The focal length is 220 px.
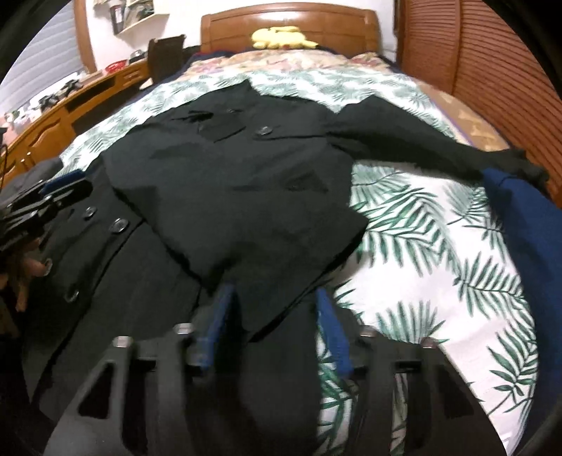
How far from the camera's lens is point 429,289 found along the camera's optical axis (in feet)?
0.406

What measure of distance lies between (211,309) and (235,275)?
0.038 m

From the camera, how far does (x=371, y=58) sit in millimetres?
1008

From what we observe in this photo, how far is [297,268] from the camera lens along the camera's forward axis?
0.123m

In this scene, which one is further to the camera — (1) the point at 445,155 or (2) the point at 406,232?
(1) the point at 445,155

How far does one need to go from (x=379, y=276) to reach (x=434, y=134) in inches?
9.18

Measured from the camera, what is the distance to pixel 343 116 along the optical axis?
25.1cm

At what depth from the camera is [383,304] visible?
0.120m

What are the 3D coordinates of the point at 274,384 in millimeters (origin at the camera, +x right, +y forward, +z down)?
(0, 90, 76)

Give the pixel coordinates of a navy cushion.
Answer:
[520,225]

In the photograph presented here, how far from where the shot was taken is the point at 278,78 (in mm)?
611

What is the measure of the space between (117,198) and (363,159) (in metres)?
0.321

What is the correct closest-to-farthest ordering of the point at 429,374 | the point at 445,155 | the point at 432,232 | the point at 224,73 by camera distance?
the point at 429,374, the point at 432,232, the point at 445,155, the point at 224,73

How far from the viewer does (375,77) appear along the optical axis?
0.521 meters

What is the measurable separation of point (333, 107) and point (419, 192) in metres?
0.277

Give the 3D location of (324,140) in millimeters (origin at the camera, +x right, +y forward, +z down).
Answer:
(61, 246, -114)

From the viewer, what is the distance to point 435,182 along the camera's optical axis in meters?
0.219

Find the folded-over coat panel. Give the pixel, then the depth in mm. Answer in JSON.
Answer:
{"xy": [259, 309], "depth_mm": 114}

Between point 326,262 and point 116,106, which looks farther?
point 116,106
